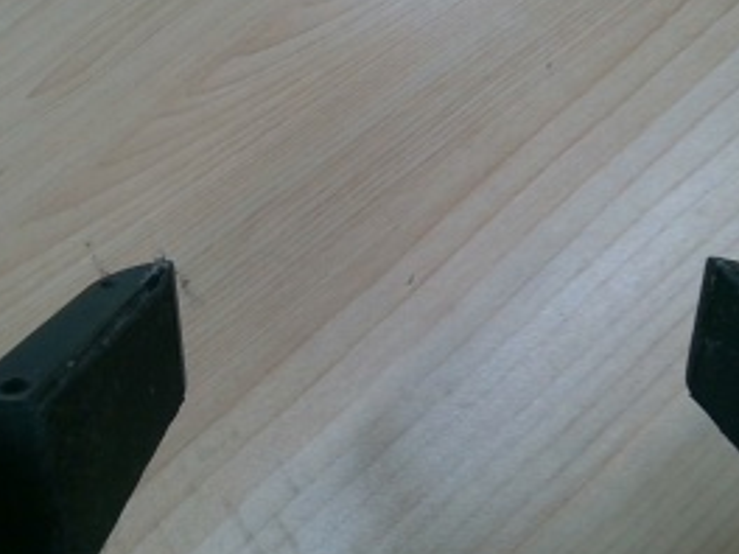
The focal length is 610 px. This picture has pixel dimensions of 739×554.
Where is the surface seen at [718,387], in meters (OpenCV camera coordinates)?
(0.053, 0.017, 0.092)

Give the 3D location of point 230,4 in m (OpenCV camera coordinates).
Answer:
(-0.054, -0.106, 0.230)

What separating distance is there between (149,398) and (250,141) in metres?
0.133

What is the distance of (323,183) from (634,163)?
0.091 meters

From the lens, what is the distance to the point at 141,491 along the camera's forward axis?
0.167 m

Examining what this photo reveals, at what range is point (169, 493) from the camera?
0.165 m

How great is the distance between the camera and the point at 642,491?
0.454ft

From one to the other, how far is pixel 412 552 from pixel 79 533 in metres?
0.094

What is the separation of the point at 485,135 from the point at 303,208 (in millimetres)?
60

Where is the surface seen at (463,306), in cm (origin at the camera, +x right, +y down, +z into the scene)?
(2.5, 0.8, 16.4)

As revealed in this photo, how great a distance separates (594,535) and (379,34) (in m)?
0.164

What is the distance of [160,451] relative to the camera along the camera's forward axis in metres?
0.170

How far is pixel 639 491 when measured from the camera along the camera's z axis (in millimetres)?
139

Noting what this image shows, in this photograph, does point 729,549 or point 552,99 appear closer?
point 729,549

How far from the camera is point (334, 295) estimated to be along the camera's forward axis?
0.175 meters

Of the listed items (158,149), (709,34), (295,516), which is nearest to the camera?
(295,516)

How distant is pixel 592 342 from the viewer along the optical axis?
6.02 inches

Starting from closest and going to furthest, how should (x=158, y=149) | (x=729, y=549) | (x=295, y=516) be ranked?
(x=729, y=549)
(x=295, y=516)
(x=158, y=149)

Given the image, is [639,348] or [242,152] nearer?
[639,348]

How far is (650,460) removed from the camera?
0.460 feet

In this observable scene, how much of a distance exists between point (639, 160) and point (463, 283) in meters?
0.060

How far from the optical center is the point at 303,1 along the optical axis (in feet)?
0.727

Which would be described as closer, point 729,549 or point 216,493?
point 729,549
